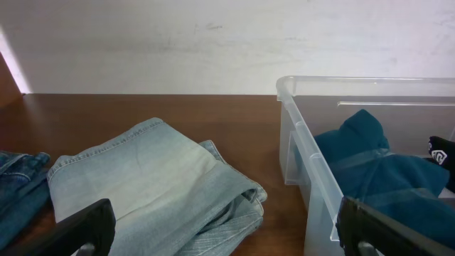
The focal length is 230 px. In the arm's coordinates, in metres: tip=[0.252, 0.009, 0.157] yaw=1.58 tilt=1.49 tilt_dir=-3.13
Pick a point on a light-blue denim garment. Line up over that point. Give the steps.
Light-blue denim garment: at (185, 201)
Going straight down, the gripper lands: below the picture
Gap right in the picture ≈ -0.047 m
Gap up in the picture ≈ 0.120 m
Picture right, in the arm's axes = (cos(yaw), sin(yaw)) = (cos(1.58), sin(1.58)) = (-0.009, 1.000)
Picture up, in the arm's axes = (-sin(yaw), cos(yaw)) = (-1.000, -0.009)
Move = gap right × picture right + gap up × picture up = -0.047 × (-0.009, 1.000) + 0.120 × (-1.000, -0.009) = (-0.120, -0.048) m
Goal = tip + move = (0.252, 0.009) + (-0.120, -0.048) = (0.132, -0.039) m
Distance to move = √((-0.120)² + (-0.048)²) = 0.129 m
Lined up to begin with (within 0.02 m)? 0.129 ≥ 0.02, so no
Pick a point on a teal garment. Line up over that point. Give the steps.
Teal garment: at (379, 176)
Going straight down, the gripper lands: below the picture
Gap right in the picture ≈ 0.162 m
Gap up in the picture ≈ 0.119 m
Picture right, in the arm's axes = (cos(yaw), sin(yaw)) = (cos(1.58), sin(1.58)) = (-0.009, 1.000)
Picture up, in the arm's axes = (-sin(yaw), cos(yaw)) = (-1.000, -0.009)
Move = gap right × picture right + gap up × picture up = 0.162 × (-0.009, 1.000) + 0.119 × (-1.000, -0.009) = (-0.120, 0.161) m
Goal = tip + move = (0.252, 0.009) + (-0.120, 0.161) = (0.132, 0.170) m
Distance to move = √((-0.120)² + 0.161²) = 0.201 m
Lined up to begin with (within 0.02 m)? 0.201 ≥ 0.02, so no
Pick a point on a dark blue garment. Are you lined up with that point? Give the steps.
Dark blue garment: at (24, 189)
Going straight down, the gripper lands: below the picture
Gap right in the picture ≈ -0.246 m
Gap up in the picture ≈ 0.136 m
Picture right, in the arm's axes = (cos(yaw), sin(yaw)) = (cos(1.58), sin(1.58)) = (-0.009, 1.000)
Picture up, in the arm's axes = (-sin(yaw), cos(yaw)) = (-1.000, -0.009)
Move = gap right × picture right + gap up × picture up = -0.246 × (-0.009, 1.000) + 0.136 × (-1.000, -0.009) = (-0.134, -0.247) m
Goal = tip + move = (0.252, 0.009) + (-0.134, -0.247) = (0.118, -0.238) m
Distance to move = √((-0.134)² + (-0.247)²) = 0.281 m
Lined up (within 0.02 m)? 0.281 ≥ 0.02, so no
